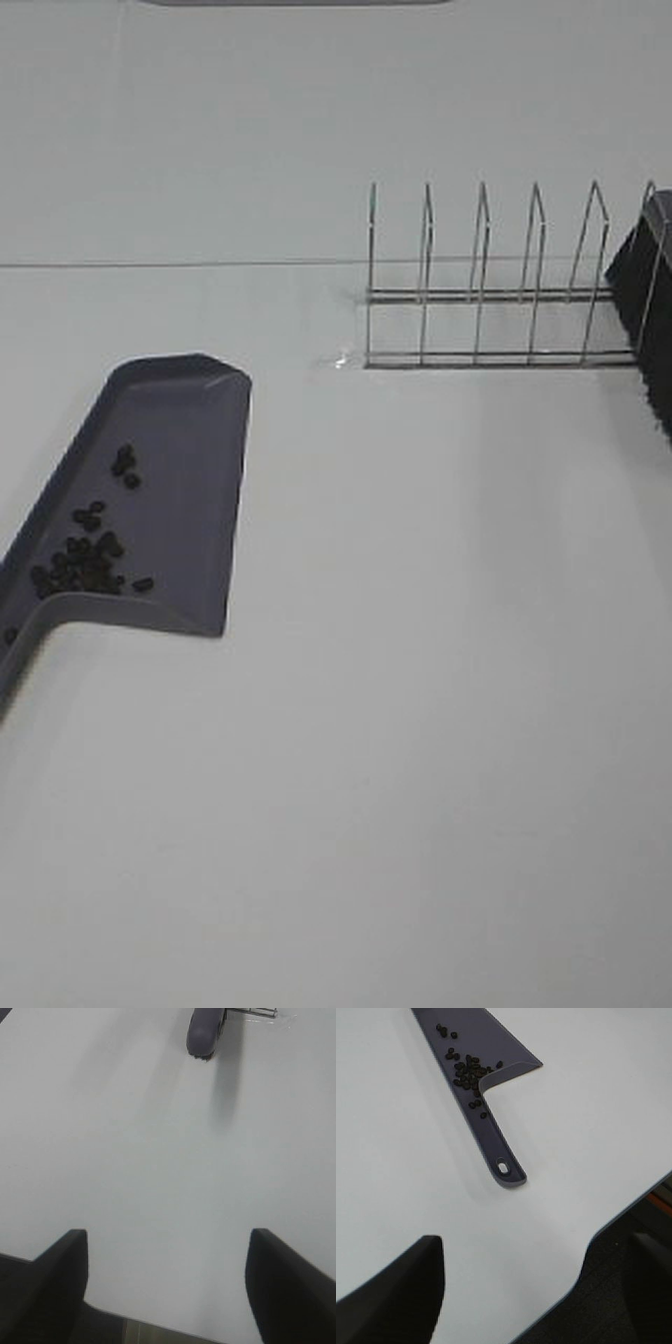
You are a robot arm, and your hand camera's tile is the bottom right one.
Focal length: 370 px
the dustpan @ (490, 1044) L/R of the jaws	left
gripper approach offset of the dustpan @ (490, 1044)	0.40 m
